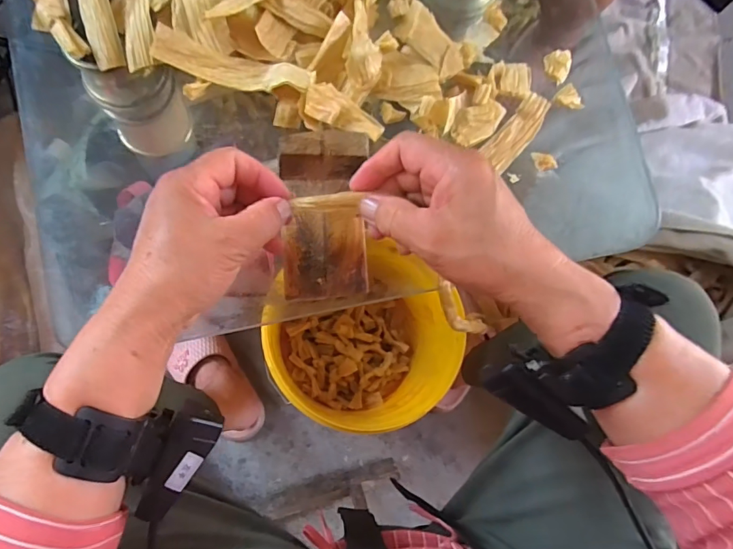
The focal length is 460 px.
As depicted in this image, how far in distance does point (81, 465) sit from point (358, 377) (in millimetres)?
519

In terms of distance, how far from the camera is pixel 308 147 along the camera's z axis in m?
0.317

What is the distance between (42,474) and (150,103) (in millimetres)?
359

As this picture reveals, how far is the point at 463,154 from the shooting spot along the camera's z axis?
26.1cm

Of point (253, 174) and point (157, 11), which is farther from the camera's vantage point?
point (157, 11)

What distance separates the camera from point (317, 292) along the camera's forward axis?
0.333 metres

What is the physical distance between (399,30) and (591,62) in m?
0.656

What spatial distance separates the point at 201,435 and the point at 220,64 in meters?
0.280

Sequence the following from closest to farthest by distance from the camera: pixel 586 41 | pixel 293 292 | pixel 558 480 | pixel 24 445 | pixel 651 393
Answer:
pixel 24 445
pixel 651 393
pixel 293 292
pixel 558 480
pixel 586 41

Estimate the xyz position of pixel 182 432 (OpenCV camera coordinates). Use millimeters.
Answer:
(-109, 93, 254)

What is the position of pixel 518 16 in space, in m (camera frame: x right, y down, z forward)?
(0.280, -0.486, 0.964)

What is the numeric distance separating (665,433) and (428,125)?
0.868 ft

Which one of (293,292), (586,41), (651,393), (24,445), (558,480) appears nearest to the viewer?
(24,445)

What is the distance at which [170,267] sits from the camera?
232mm

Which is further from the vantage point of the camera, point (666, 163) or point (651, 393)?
point (666, 163)

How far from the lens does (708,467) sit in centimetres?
24.6

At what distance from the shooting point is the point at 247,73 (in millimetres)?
366

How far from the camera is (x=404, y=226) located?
0.269m

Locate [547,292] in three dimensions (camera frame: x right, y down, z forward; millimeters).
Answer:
(94, 11, 257)

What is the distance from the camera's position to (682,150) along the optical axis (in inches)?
31.35

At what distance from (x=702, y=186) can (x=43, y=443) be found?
833 millimetres

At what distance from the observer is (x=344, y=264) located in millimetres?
343

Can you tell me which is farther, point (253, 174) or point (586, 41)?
point (586, 41)
